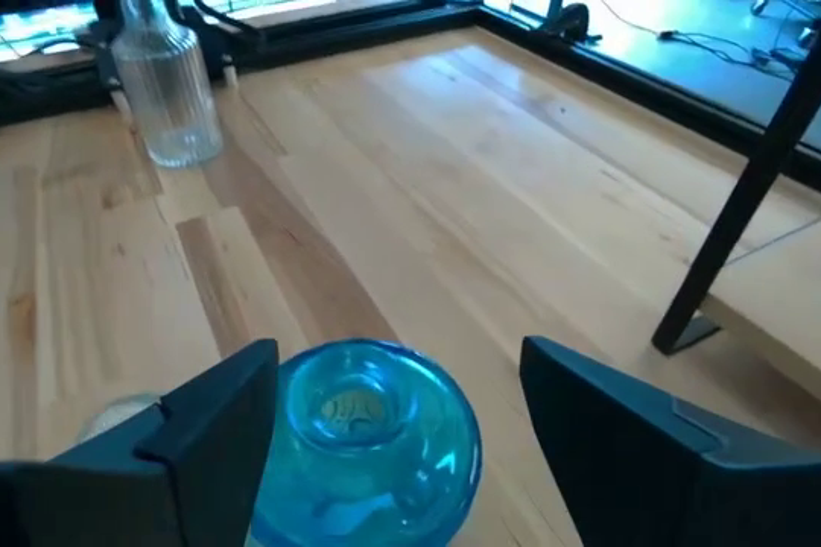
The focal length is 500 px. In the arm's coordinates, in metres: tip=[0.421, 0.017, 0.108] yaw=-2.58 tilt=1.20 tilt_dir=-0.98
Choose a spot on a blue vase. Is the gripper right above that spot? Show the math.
Blue vase: pixel (370, 480)
Spot straight below the gripper: (405, 431)
Gap right in the image ≈ -0.010 m
Gap up in the image ≈ -0.010 m
Image right, in the arm's axes = (cos(yaw), sin(yaw)) = (cos(-2.58), sin(-2.58)) = (-0.846, -0.533)
Image up, in the arm's axes = (-sin(yaw), cos(yaw)) = (0.533, -0.846)
Move = gap right * image right + gap up * image up = -0.010 * (-0.846, -0.533) + (-0.010) * (0.533, -0.846) = (0.003, 0.014) m
Target = tip + move = (0.421, 0.017) + (0.003, 0.014) = (0.424, 0.031) m
Distance to move = sqrt(0.003^2 + 0.014^2) = 0.014 m
Lined up (within 0.02 m)? 0.014 < 0.02, so yes
